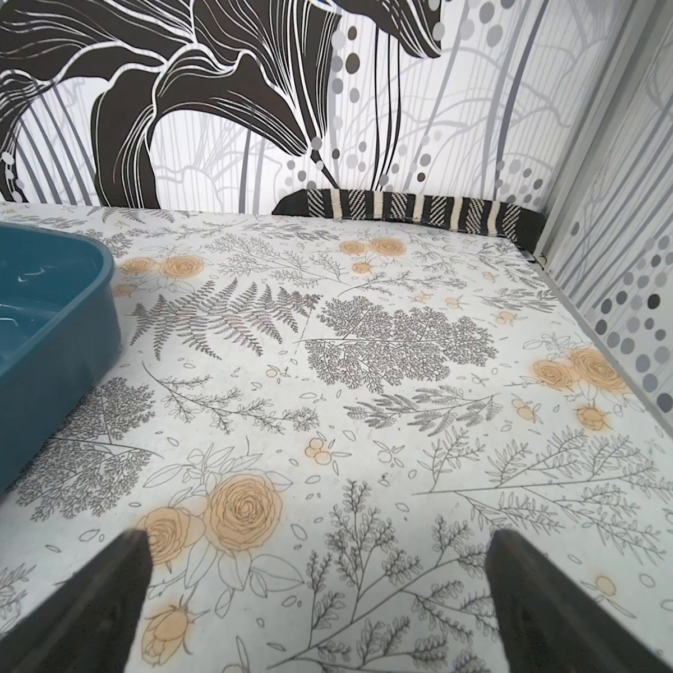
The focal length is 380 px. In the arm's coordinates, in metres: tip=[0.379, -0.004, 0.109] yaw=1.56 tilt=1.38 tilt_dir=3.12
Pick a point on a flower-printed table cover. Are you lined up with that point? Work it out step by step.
Flower-printed table cover: at (367, 407)
Going straight down, the gripper lands at: (305, 670)
Gap right in the image ≈ 0.037 m
Gap up in the image ≈ 0.128 m
Image right, in the arm's axes = (cos(yaw), sin(yaw)) = (cos(1.56), sin(1.56)) = (0.011, 1.000)
Image up, in the arm's axes = (-sin(yaw), cos(yaw)) = (-1.000, 0.011)
Move = gap right * image right + gap up * image up = 0.037 * (0.011, 1.000) + 0.128 * (-1.000, 0.011) = (-0.128, 0.038) m
New position = tip + move = (0.379, -0.004) + (-0.128, 0.038) = (0.251, 0.034) m
Distance to move = sqrt((-0.128)^2 + 0.038^2) = 0.134 m
Lined up (within 0.02 m)? 0.134 >= 0.02, so no
